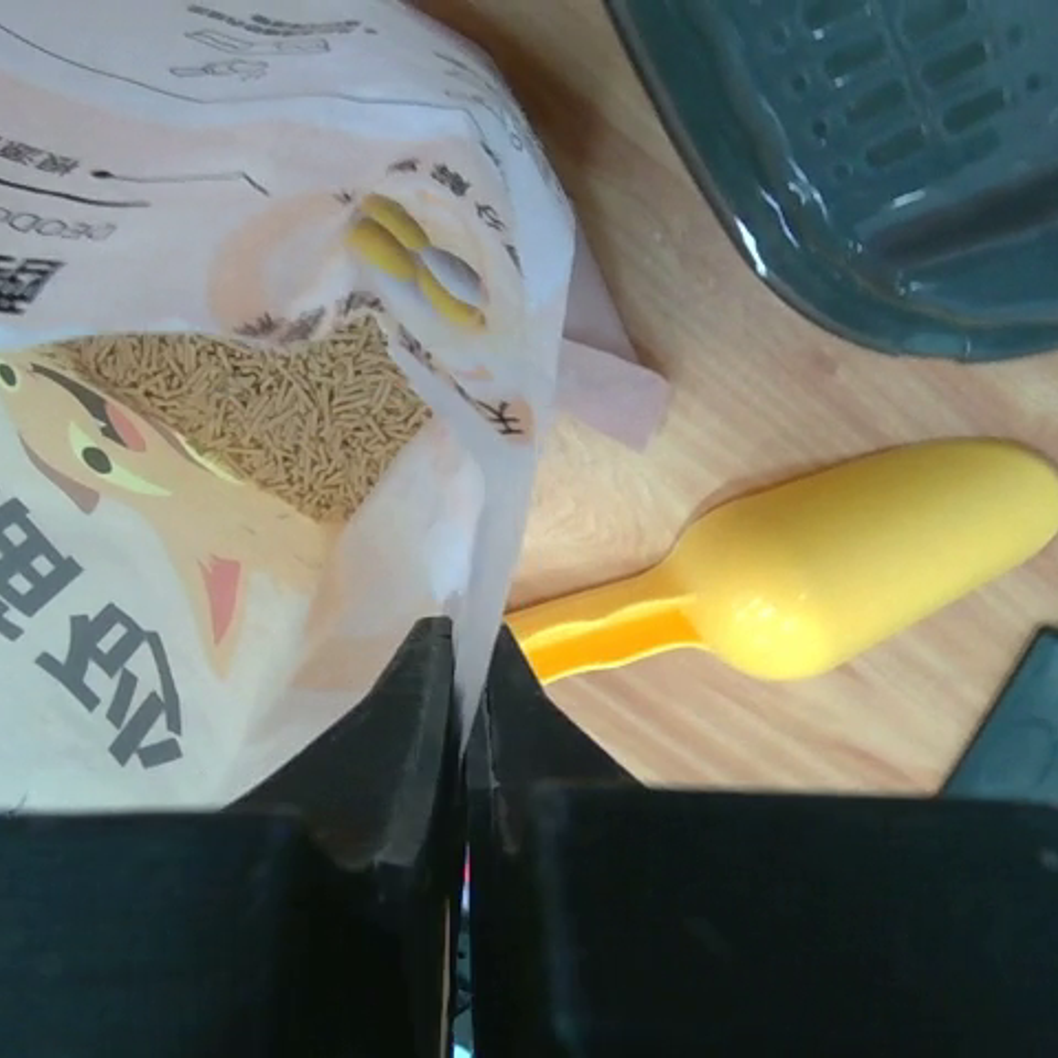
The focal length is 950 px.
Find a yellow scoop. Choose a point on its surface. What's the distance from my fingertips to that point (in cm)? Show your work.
Where the fingertips would meet: at (419, 638), depth ≈ 14.9 cm
Yellow scoop: at (834, 556), depth ≈ 27.8 cm
Ahead = object depth - fingertip depth = 27.8 - 14.9 = 12.9 cm
Right of the fingertips ≈ 11.7 cm
Down from the fingertips ≈ -0.8 cm
Distance = √(ahead² + right² + down²) = √(12.9² + 11.7² + (-0.8)²) = 17.4 cm
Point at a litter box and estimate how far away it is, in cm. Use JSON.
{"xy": [1008, 175], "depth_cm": 18.4}
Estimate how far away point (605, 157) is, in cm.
26.8
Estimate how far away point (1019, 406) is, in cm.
28.2
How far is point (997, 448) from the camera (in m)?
0.285
